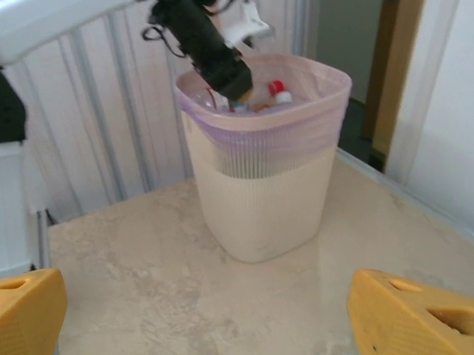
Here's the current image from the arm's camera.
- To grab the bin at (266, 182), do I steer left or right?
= right
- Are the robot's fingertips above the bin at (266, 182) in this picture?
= no
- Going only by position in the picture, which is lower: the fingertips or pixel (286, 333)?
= pixel (286, 333)
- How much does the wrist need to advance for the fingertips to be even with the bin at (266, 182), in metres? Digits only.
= 0.364
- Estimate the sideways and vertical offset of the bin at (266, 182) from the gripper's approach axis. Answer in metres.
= right by 0.087, then down by 0.177
